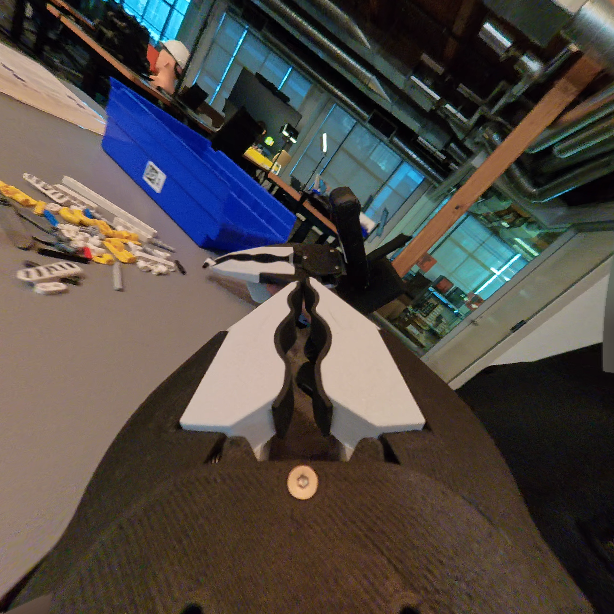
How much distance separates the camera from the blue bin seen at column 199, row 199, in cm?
approximately 36.0 cm

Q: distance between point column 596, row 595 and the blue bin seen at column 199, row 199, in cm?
approximately 48.8 cm

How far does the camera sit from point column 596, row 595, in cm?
approximately 14.0 cm

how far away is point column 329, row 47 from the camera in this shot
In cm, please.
approximately 423.8 cm

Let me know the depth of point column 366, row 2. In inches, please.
approximately 135.5 in

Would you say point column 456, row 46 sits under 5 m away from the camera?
yep

